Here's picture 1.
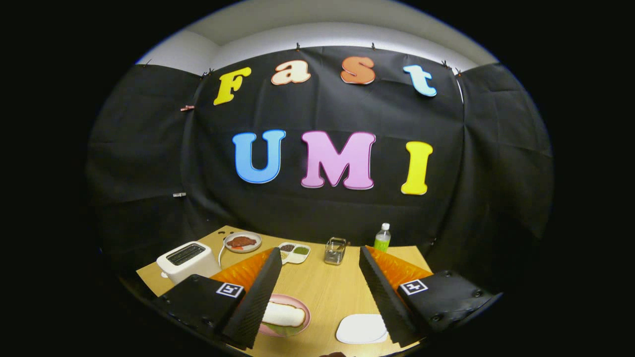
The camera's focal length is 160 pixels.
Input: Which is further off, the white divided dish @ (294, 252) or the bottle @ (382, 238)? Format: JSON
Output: {"answer": "white divided dish"}
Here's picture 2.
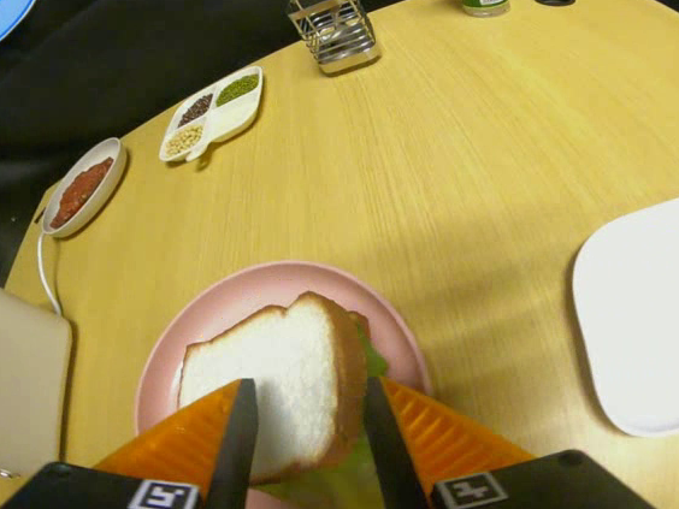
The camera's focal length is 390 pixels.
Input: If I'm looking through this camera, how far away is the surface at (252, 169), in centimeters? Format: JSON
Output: {"answer_cm": 38.8}
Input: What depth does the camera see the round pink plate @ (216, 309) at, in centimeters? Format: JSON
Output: {"answer_cm": 27.1}
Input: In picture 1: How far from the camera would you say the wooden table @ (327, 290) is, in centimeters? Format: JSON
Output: {"answer_cm": 44.9}
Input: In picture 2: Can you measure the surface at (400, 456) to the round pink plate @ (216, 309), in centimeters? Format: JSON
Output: {"answer_cm": 20.3}
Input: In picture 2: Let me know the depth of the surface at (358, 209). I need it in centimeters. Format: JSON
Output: {"answer_cm": 30.6}
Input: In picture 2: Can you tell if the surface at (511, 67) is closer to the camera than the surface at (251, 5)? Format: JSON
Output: {"answer": true}
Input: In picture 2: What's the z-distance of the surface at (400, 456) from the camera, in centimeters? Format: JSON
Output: {"answer_cm": 9.9}
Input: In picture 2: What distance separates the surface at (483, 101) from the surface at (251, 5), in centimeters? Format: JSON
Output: {"answer_cm": 43.2}
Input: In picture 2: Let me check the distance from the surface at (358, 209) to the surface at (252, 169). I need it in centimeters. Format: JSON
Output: {"answer_cm": 14.5}
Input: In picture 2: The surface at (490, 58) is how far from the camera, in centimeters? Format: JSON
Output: {"answer_cm": 33.0}
